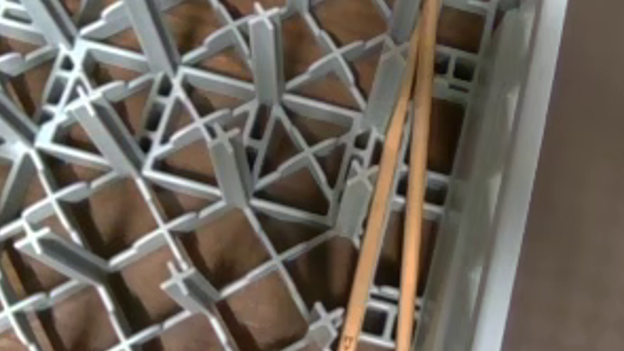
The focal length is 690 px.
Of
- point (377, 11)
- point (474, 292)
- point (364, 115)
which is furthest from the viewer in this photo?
point (377, 11)

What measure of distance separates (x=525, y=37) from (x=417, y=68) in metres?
0.07

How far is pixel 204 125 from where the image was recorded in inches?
13.09

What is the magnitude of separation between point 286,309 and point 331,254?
0.110 feet

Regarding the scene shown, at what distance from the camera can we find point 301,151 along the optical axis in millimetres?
336

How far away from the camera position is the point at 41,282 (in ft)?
1.08

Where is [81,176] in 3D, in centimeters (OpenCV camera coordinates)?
(-11.2, 0.1, 33.6)

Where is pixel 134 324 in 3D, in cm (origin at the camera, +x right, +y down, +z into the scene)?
(-8.4, 7.0, 32.3)

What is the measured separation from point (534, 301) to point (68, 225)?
22.4 cm

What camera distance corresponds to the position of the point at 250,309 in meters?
0.32

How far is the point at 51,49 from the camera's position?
348mm

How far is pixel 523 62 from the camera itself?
0.874 ft

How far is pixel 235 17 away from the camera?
36.7 cm

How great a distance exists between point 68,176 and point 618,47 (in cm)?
29.2

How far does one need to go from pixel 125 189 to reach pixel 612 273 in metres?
0.24

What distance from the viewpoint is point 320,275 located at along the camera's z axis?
1.069 ft

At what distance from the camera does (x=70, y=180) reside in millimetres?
336

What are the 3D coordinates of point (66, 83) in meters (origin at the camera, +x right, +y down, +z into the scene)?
(-0.121, -0.045, 0.345)

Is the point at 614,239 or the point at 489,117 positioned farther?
the point at 614,239

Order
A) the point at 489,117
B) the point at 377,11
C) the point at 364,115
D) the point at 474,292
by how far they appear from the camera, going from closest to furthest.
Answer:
the point at 474,292 < the point at 489,117 < the point at 364,115 < the point at 377,11

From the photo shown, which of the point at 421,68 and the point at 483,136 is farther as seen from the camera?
the point at 421,68

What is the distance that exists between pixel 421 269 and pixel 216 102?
0.428 ft
